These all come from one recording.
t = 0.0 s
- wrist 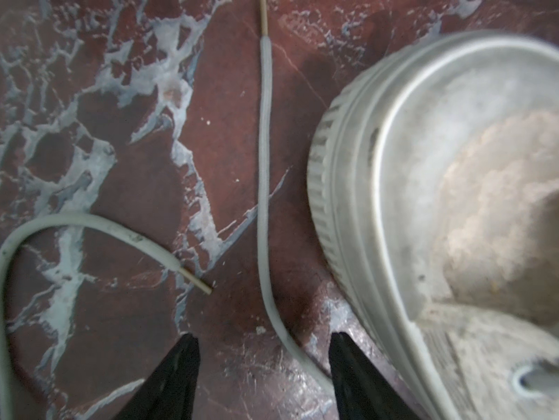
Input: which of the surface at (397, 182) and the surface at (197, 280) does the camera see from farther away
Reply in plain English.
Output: Of the two, the surface at (397, 182) and the surface at (197, 280), the farther is the surface at (197, 280).
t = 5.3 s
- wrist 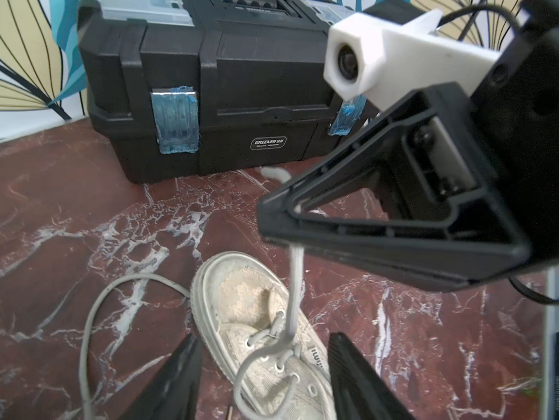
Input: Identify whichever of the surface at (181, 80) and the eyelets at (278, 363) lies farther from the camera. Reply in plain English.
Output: Checking the surface at (181, 80) against the eyelets at (278, 363), the farther from the camera turns out to be the surface at (181, 80).
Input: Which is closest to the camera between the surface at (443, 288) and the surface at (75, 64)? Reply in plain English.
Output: Weighing the surface at (443, 288) against the surface at (75, 64) for camera distance, the nearer is the surface at (443, 288).
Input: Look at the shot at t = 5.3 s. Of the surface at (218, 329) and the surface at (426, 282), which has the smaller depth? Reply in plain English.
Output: Of the surface at (218, 329) and the surface at (426, 282), the lower depth value goes to the surface at (426, 282).
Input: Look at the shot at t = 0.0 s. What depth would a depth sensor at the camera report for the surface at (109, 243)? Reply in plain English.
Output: From where the picture was taken, the surface at (109, 243) is about 111 millimeters away.
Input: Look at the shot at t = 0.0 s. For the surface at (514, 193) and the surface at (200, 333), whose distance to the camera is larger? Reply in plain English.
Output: Between the surface at (514, 193) and the surface at (200, 333), the object deeper in the scene is the surface at (200, 333).
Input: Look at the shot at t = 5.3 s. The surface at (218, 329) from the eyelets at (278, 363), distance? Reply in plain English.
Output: A straight line from the surface at (218, 329) to the eyelets at (278, 363) would be 59 millimeters long.
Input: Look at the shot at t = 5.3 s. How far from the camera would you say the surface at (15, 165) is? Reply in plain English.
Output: The z-distance from the camera to the surface at (15, 165) is 288 millimeters.
